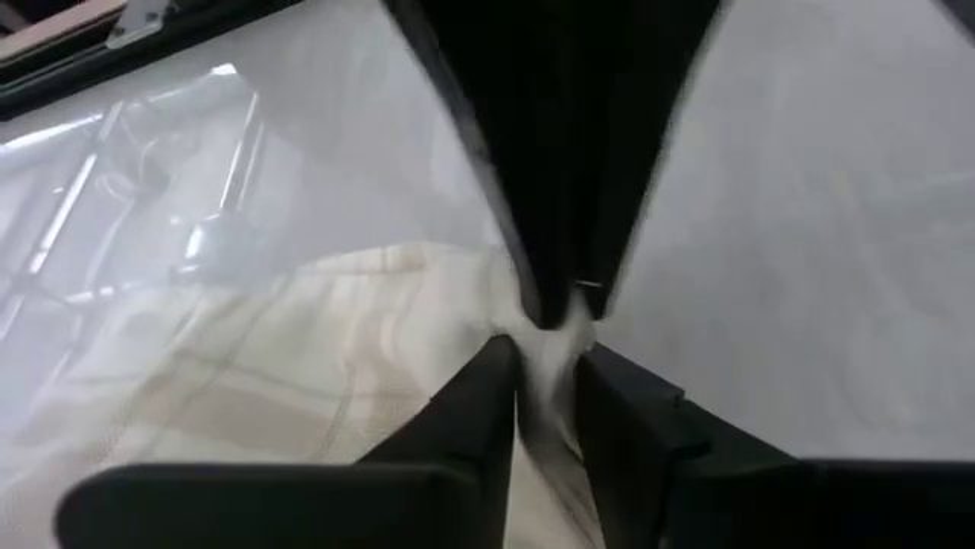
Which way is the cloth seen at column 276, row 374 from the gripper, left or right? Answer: Left.
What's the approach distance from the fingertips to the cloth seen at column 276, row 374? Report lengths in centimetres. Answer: 6.3 cm.
